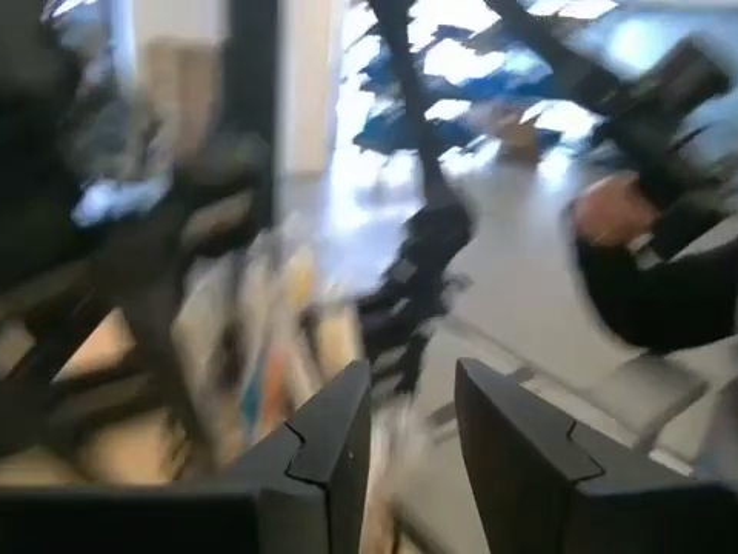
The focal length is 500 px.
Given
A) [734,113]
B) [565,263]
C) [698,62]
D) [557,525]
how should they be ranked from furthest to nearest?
[734,113] > [565,263] > [698,62] > [557,525]

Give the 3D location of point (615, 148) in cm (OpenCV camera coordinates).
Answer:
(25.2, -13.1, 50.6)

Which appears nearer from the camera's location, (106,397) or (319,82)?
(106,397)

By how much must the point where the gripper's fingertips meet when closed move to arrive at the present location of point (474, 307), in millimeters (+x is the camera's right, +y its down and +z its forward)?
(548, 140, 2537)

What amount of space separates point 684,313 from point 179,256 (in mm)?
645

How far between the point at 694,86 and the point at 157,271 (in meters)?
0.513

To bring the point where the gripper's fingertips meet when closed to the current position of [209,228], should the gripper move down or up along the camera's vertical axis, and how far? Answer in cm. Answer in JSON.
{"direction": "up", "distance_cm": 4.0}

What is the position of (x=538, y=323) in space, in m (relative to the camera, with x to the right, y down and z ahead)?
(0.874, 0.242, 2.552)

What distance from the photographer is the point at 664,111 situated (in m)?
0.484

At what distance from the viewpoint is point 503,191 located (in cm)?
454.5

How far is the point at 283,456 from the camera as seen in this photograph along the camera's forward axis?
0.210ft

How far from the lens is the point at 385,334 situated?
575 millimetres

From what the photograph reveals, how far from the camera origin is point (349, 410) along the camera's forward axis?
7.9cm

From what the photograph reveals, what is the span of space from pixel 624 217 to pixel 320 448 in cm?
55.6

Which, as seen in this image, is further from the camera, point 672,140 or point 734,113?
point 734,113

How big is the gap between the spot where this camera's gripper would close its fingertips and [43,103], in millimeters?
131

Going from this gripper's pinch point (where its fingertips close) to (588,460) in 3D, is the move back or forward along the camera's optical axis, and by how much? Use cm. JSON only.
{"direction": "back", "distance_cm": 4.7}

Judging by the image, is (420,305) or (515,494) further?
(420,305)

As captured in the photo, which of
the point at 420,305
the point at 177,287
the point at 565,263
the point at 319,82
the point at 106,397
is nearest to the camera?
the point at 177,287

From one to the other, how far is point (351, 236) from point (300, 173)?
44.15 inches

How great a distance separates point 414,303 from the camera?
0.609 meters

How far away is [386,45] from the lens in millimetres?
518

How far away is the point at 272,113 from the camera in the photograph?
0.379m

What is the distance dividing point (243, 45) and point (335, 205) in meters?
3.535

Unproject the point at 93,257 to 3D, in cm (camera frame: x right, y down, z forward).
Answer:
(-9.3, -0.6, 16.7)

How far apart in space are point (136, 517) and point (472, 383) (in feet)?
0.220

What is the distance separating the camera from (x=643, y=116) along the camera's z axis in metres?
0.487
